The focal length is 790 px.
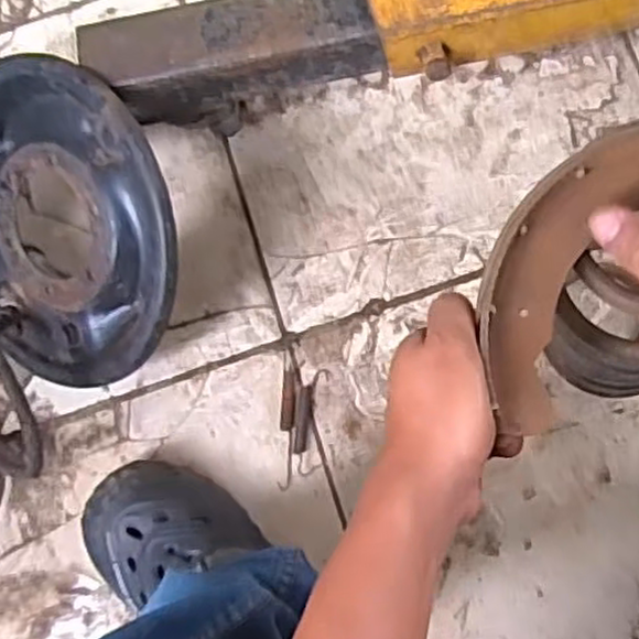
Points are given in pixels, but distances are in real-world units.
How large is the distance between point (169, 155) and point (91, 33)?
0.559 ft

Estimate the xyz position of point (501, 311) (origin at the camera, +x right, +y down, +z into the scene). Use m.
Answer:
(0.090, -0.004, 0.376)

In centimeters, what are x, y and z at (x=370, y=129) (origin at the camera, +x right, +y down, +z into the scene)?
(5.3, -18.4, 76.0)

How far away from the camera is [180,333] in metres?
0.781

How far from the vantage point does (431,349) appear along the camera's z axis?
354 mm

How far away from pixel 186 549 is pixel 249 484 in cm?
8.0

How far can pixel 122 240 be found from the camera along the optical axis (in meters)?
0.682

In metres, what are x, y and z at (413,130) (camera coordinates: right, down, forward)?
(0.093, -0.183, 0.752)

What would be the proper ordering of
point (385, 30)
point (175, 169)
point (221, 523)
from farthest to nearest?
point (175, 169) → point (221, 523) → point (385, 30)

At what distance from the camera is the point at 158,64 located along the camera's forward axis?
633 mm

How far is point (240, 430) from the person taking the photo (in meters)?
0.749

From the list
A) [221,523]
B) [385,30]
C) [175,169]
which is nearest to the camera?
[385,30]

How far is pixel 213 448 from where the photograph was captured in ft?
2.467

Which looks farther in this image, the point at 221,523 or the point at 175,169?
the point at 175,169

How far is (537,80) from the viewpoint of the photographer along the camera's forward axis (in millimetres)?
732

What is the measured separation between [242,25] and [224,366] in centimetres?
30.6

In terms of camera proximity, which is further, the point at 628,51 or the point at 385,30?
the point at 628,51

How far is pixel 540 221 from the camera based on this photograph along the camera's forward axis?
38.6cm

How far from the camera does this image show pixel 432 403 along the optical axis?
344mm

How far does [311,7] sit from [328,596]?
46.1 centimetres

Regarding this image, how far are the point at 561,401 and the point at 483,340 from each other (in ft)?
1.172

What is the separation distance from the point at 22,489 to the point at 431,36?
0.548m

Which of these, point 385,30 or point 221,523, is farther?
point 221,523
